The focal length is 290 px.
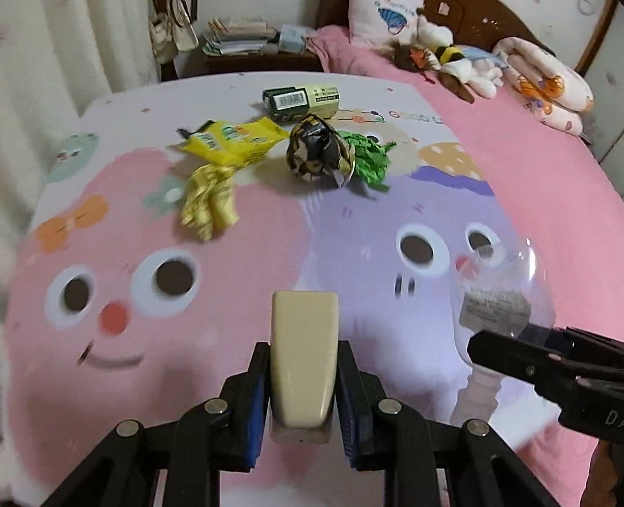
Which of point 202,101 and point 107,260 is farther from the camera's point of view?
point 202,101

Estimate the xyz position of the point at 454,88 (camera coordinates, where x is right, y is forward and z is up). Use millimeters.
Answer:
(532, 878, 623)

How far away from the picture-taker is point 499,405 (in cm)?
21.9

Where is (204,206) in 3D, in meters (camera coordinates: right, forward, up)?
(-0.096, 0.250, 0.043)

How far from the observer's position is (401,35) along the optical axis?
0.929m

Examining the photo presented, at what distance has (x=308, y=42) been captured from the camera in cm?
95.6

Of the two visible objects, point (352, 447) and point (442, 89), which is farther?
point (442, 89)

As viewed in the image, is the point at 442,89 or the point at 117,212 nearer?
the point at 117,212

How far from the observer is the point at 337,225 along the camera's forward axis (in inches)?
11.72

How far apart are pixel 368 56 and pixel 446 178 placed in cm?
82.5

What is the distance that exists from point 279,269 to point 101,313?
0.173m

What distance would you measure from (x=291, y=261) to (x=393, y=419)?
206 millimetres

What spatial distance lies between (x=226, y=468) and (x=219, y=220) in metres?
0.227

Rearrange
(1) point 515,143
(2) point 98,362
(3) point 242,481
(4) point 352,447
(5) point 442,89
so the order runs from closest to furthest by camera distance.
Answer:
(4) point 352,447, (3) point 242,481, (2) point 98,362, (1) point 515,143, (5) point 442,89

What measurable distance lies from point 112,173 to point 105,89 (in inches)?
11.89

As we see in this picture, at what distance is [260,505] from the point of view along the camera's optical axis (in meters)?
0.157

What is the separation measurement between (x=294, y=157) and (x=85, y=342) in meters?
0.270

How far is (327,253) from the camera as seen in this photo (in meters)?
0.278

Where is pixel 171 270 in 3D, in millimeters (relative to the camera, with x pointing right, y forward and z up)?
(-127, 246, -14)

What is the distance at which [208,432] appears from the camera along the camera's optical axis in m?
0.064

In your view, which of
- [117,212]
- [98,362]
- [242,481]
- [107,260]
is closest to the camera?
[242,481]

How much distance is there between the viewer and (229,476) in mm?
166

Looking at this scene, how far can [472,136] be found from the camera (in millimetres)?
721
